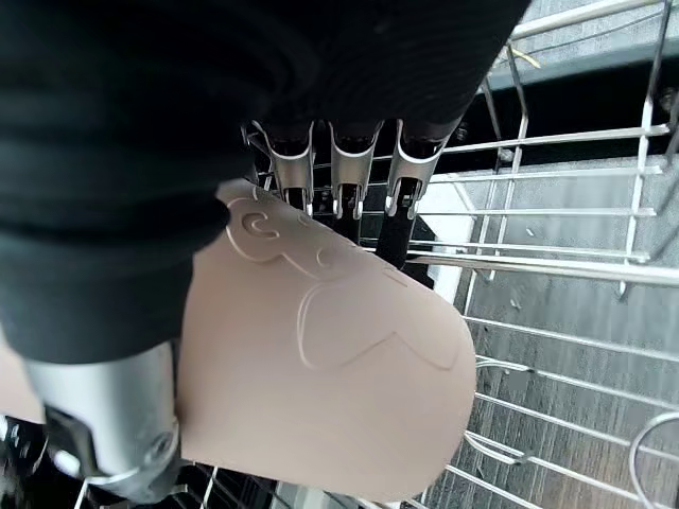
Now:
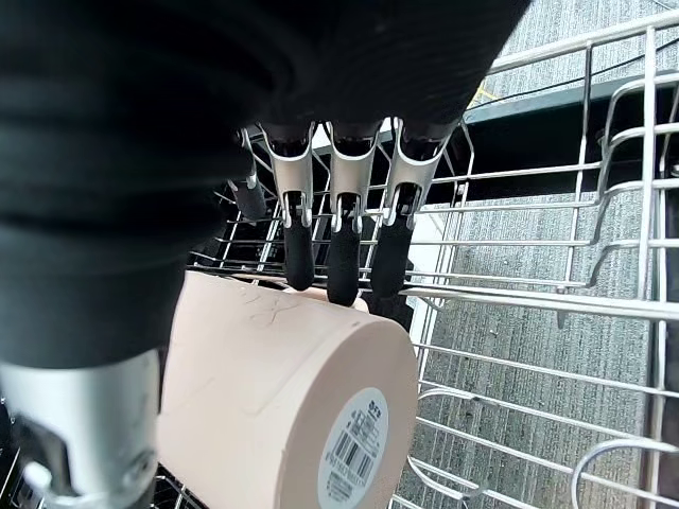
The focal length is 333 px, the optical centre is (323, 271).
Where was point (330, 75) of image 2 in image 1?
on the gripper
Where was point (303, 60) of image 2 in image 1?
on the gripper
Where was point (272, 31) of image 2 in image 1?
on the gripper
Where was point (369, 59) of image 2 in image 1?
on the gripper
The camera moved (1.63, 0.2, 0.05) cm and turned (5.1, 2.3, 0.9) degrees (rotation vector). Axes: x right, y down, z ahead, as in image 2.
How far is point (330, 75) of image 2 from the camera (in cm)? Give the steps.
Match in image 1: it moves with the camera, so can't triangulate
Estimated depth: about 6.5 cm
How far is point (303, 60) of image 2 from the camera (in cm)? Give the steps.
Match in image 1: it moves with the camera, so can't triangulate
Estimated depth: about 5.9 cm
